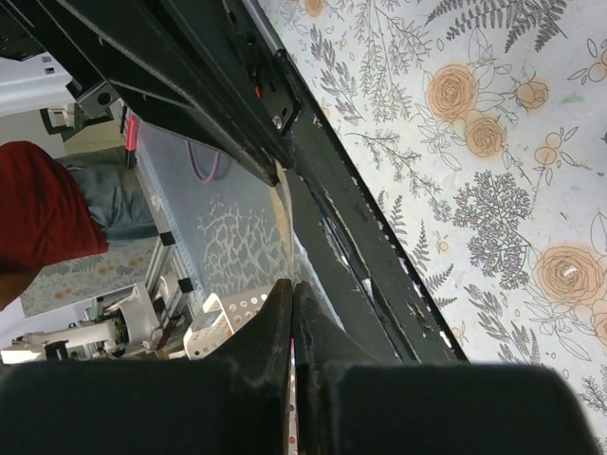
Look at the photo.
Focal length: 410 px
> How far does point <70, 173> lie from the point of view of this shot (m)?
1.212 meters
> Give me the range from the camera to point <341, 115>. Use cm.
39.0 centimeters
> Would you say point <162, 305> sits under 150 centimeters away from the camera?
yep
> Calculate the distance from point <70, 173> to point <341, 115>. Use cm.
110.3 centimeters
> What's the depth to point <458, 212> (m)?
0.314 meters
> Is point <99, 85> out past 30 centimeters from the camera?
nope
